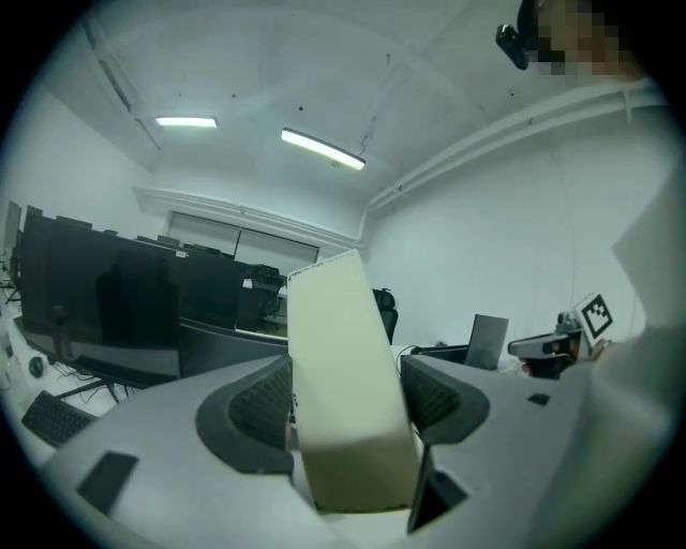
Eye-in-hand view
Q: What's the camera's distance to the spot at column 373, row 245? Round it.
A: 345 centimeters
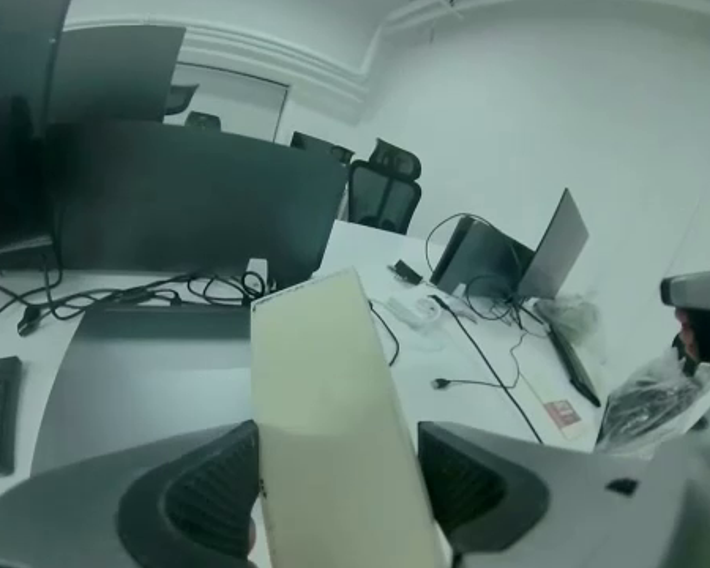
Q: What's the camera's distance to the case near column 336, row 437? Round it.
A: 7 centimeters
